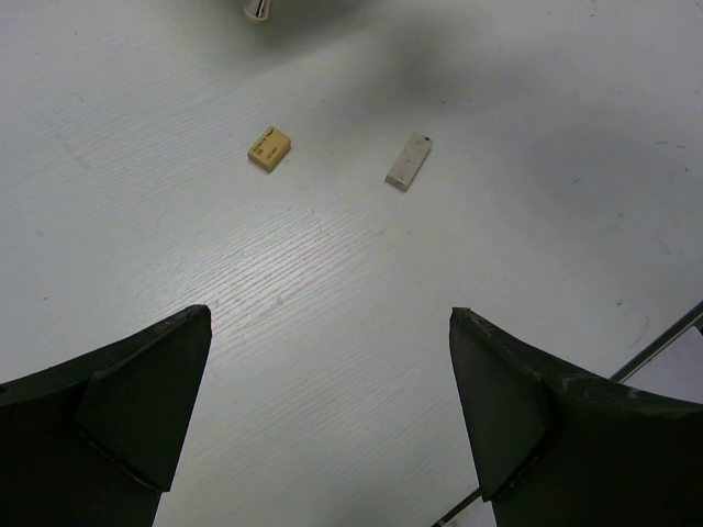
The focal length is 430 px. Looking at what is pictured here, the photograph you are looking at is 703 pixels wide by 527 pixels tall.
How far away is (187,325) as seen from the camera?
0.128m

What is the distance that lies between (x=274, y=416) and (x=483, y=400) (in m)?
0.236

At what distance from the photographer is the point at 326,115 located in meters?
0.389

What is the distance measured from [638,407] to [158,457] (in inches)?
4.15

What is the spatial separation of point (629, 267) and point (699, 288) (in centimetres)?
7.1

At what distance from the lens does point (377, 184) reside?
1.242 feet

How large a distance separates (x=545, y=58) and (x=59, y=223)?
0.480 metres

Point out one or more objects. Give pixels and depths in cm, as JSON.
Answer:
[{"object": "tan eraser", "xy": [271, 146], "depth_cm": 36.2}, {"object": "grey eraser", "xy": [409, 161], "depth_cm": 37.8}]

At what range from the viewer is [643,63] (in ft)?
1.506

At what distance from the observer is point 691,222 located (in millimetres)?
414

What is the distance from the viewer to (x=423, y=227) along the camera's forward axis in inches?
14.73

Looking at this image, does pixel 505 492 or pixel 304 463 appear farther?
pixel 304 463

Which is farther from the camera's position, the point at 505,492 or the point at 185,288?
the point at 185,288

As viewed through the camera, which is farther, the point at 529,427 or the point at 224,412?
the point at 224,412

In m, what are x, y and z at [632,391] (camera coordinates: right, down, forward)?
(0.052, 0.022, 0.076)

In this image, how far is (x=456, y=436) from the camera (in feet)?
1.092

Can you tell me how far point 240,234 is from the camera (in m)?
0.350

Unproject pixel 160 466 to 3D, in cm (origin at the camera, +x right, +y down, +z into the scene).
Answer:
(-4.7, 5.1, 11.1)
